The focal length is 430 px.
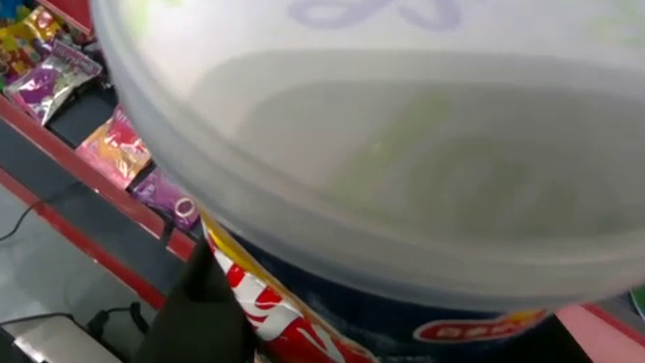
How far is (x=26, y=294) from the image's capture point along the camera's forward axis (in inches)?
38.27

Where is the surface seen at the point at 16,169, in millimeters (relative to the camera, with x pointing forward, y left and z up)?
(1024, 752, 29)

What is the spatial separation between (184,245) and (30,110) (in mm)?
342

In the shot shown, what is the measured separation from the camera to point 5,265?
3.246 ft

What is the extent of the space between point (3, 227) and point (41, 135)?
49.5 cm

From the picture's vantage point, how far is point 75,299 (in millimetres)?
986

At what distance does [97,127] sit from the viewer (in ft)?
2.311

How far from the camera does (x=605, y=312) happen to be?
251mm

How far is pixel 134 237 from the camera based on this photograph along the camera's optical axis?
100.7cm

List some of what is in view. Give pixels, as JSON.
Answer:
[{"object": "clear plastic lid", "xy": [409, 123]}]

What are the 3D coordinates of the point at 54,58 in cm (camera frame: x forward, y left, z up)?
(71.8, 45.8, 21.0)

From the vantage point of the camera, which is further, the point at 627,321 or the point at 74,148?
the point at 74,148

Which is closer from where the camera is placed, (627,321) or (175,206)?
(627,321)

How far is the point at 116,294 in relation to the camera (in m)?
1.003

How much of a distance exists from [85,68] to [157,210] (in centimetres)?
28.8

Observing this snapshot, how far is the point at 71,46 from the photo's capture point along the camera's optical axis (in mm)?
736

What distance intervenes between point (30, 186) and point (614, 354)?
3.814 ft
